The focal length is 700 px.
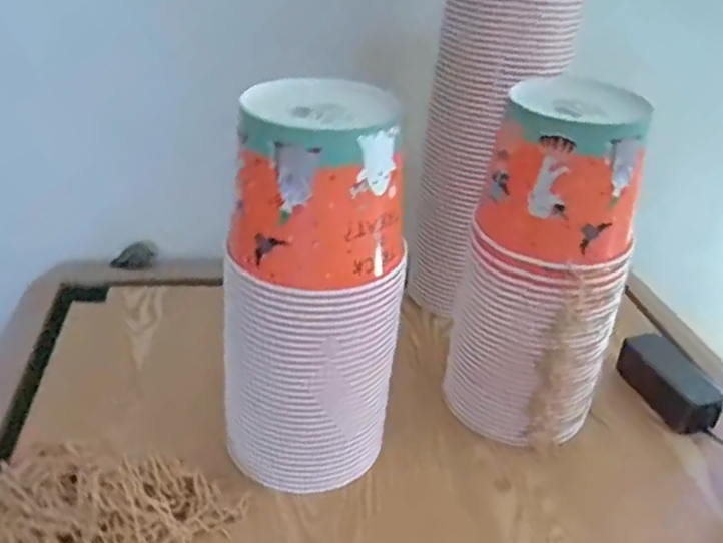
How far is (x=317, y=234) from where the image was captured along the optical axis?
0.554 m

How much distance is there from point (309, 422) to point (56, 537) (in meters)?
0.229

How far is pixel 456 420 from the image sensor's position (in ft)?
2.610

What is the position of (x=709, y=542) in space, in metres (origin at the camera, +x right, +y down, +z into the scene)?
(0.336, 0.261, 0.673)

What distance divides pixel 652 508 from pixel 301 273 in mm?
436

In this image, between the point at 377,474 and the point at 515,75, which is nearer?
the point at 377,474

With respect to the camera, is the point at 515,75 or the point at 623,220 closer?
the point at 623,220

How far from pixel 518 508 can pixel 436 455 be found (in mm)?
98

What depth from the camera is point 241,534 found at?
632 mm

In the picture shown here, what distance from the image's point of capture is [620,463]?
0.745m

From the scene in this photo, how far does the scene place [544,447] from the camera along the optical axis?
29.43 inches

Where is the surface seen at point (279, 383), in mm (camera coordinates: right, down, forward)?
(-74, 102, 636)

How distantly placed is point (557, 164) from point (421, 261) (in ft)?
1.311

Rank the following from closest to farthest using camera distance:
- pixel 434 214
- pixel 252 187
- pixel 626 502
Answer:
pixel 252 187 → pixel 626 502 → pixel 434 214

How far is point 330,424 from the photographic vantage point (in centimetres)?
63.5

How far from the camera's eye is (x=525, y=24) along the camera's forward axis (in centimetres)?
80.3

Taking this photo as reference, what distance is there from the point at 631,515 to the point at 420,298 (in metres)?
0.411

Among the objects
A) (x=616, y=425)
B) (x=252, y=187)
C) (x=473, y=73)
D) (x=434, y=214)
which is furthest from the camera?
(x=434, y=214)

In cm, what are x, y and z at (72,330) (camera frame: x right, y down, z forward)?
(-36.9, 7.5, 89.1)

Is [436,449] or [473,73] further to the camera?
[473,73]

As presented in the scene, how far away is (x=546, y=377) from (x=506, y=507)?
137 mm

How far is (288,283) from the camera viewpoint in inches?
22.78

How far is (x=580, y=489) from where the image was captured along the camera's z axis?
0.719m
